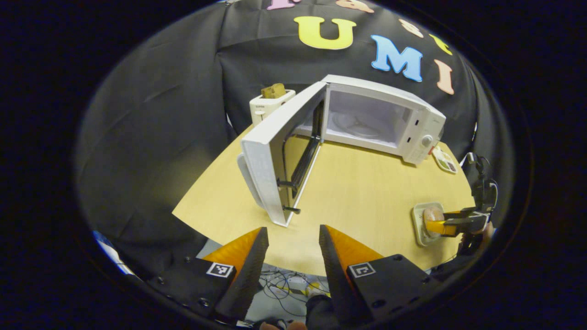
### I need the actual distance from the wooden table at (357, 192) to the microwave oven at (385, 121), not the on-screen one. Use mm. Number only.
445

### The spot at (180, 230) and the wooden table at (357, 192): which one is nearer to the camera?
wooden table at (357, 192)

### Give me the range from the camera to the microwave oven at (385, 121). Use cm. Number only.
54.7

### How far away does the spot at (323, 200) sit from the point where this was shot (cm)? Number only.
35.3

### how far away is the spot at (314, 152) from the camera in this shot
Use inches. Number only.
16.5

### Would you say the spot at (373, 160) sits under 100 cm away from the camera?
Yes.

